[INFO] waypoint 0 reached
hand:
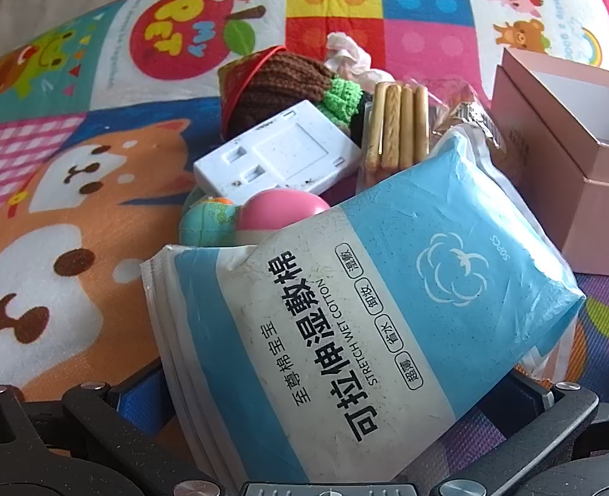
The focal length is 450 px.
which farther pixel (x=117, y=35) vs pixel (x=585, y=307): pixel (x=117, y=35)
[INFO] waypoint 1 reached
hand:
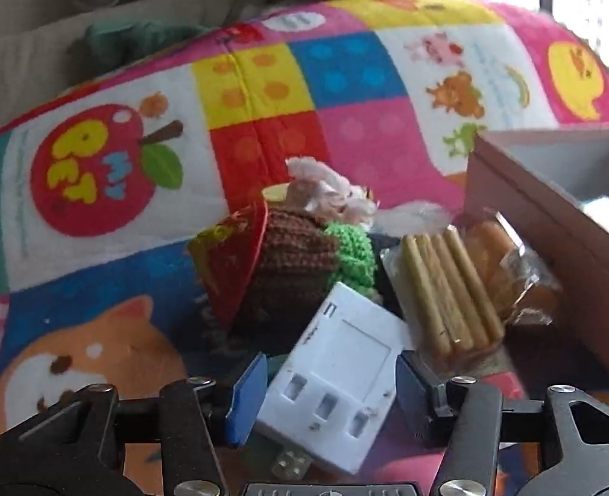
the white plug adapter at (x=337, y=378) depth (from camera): 18.4 cm
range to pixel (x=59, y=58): 85.4 cm
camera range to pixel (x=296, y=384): 17.8 cm
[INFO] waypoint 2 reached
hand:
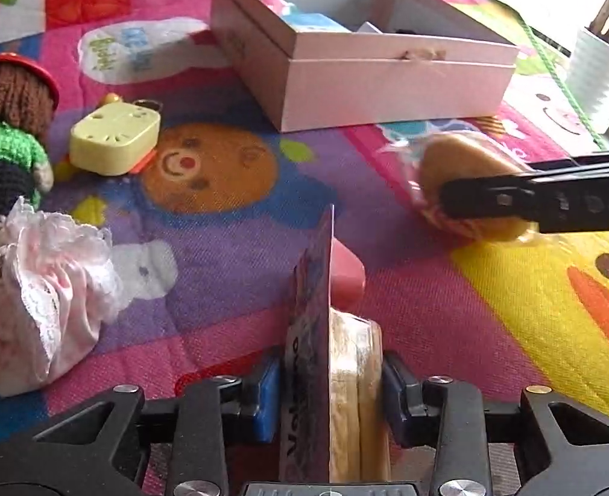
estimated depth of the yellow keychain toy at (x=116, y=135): 21.5 cm
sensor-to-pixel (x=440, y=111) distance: 32.5 cm
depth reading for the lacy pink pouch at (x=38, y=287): 13.4 cm
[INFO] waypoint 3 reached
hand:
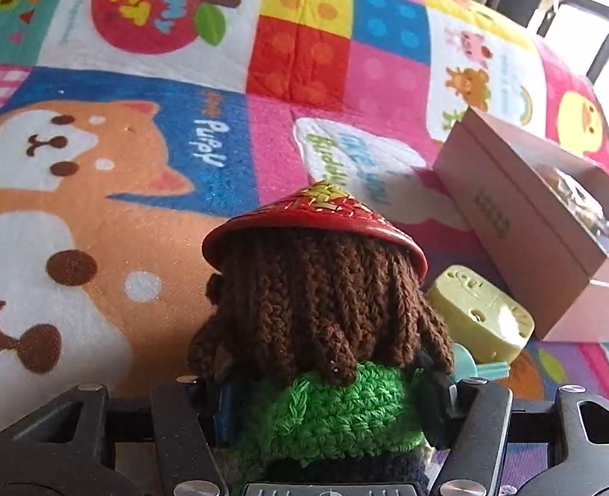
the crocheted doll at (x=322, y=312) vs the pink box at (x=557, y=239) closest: the crocheted doll
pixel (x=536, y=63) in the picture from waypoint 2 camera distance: 48.6 cm
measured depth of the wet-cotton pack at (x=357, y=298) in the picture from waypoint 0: 10.4 cm
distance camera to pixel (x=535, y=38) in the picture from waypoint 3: 58.2 cm
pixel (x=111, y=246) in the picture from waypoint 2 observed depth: 20.1 cm
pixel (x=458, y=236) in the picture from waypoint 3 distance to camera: 31.1 cm
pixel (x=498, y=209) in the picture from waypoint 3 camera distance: 29.7 cm
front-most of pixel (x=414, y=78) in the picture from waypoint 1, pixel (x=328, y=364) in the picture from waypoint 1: pixel (x=328, y=364) in the picture from waypoint 1
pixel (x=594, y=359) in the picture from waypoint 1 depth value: 20.6 cm
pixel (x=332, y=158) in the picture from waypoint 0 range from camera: 23.1 cm
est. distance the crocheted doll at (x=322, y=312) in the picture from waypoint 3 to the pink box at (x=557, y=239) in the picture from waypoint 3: 19.5 cm
